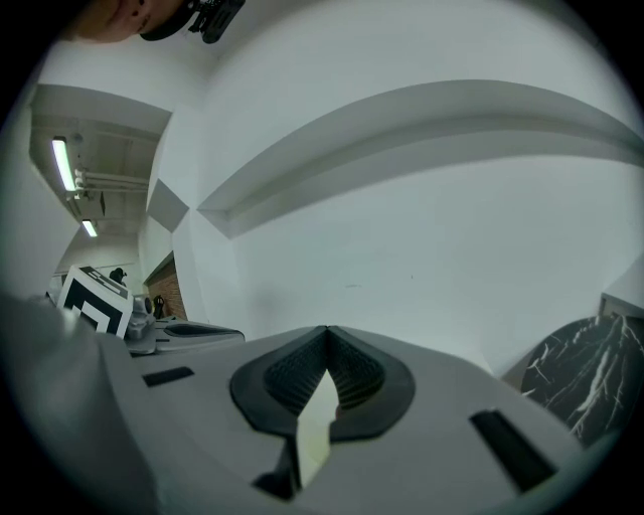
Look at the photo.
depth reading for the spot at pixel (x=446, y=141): 12 inches
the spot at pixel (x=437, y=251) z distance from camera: 14 inches
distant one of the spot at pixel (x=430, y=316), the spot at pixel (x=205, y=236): the spot at pixel (x=205, y=236)
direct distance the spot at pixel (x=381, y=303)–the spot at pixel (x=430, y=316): 6 inches
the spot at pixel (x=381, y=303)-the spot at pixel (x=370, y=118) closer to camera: the spot at pixel (x=370, y=118)
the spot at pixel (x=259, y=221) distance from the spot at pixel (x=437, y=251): 25 inches
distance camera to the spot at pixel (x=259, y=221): 24 inches
